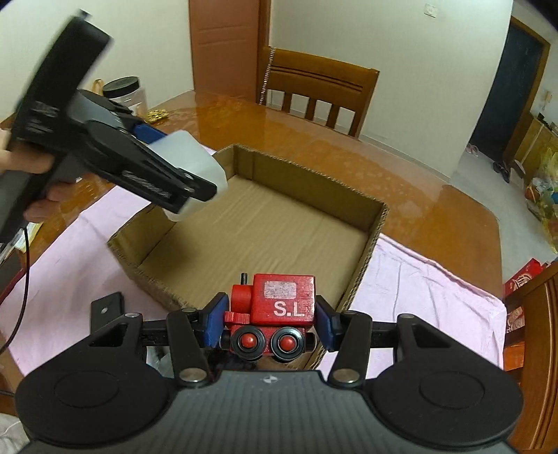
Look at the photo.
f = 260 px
Q1. Report the depth value at pixel column 467, row 106.
A1. 126.1 centimeters

Q2. How far away from the viewer does the cardboard box at pixel column 376, row 223 sit?
A2. 32.3 centimeters

Q3. closer to camera: pixel column 421, row 129 or pixel column 220, row 288?
A3. pixel column 220, row 288

Q4. distance from camera to the black-lidded jar?
A4. 42.6 centimeters

